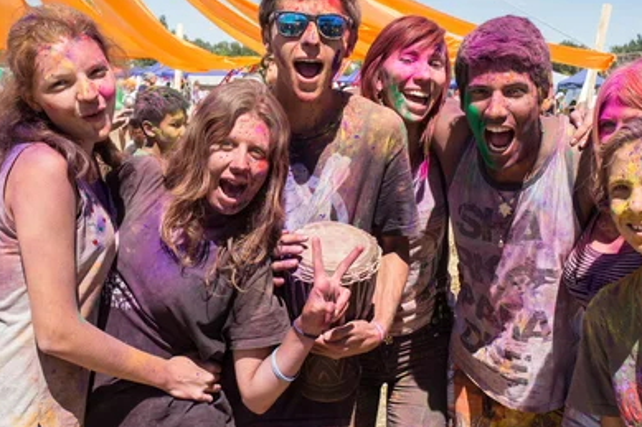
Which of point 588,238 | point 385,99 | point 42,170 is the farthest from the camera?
point 385,99

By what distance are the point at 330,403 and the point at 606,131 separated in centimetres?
123

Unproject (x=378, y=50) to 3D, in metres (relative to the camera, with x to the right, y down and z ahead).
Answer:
(0.22, -0.61, 2.81)

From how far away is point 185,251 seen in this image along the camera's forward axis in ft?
6.67

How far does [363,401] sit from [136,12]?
708cm

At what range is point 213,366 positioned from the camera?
214 cm

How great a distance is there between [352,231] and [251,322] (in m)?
0.41

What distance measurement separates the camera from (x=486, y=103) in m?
2.42

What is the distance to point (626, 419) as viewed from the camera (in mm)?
1955

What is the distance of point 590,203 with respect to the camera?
2.41 meters

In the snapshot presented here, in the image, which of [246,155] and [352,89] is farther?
[352,89]

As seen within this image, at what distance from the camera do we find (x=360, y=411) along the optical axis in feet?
9.80

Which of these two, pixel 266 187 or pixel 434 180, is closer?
pixel 266 187

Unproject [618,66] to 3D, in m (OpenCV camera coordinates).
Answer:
(0.91, -0.45, 2.24)

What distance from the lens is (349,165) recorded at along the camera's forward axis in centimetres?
239

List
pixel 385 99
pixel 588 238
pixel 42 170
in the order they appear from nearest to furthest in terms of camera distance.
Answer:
pixel 42 170, pixel 588 238, pixel 385 99

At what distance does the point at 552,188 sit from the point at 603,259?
0.31 m

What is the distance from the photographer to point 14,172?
187cm

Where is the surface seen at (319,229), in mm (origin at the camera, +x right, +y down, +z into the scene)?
(-4, 48, 2224)

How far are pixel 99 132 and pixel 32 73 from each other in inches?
8.6

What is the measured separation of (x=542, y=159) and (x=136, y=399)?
1476 millimetres

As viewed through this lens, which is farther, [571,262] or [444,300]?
[444,300]

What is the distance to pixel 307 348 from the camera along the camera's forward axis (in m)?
2.04
